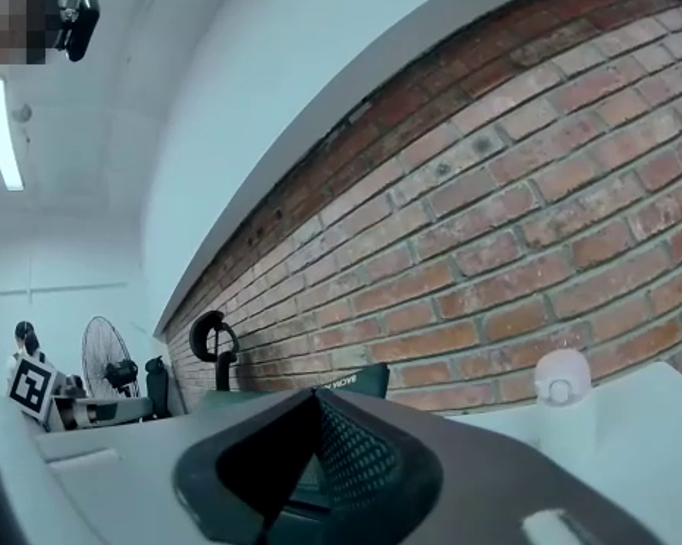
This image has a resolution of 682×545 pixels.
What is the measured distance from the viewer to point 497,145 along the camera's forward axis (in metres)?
0.321

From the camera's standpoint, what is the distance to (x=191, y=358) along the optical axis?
137.8 cm

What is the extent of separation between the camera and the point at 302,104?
397 millimetres

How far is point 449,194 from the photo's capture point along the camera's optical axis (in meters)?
0.380

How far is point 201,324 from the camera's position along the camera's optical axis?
23.60 inches

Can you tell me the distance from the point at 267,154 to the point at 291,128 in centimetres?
9.0

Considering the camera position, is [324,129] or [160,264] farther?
[160,264]

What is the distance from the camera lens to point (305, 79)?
388mm

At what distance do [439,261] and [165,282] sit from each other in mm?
1578

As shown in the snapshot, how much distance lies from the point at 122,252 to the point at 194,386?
2035 millimetres

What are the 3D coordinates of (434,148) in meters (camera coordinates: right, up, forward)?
(0.184, 0.240, 0.388)

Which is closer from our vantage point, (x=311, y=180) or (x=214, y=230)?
(x=311, y=180)

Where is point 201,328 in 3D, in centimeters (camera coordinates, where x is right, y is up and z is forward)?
(-43.5, -17.5, 60.1)

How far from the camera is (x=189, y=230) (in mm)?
826

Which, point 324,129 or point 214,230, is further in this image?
point 214,230

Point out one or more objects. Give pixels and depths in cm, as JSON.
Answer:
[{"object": "bag", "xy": [349, 384], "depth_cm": 20.4}]

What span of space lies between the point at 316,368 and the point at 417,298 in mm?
355

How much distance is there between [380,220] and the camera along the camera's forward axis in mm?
466
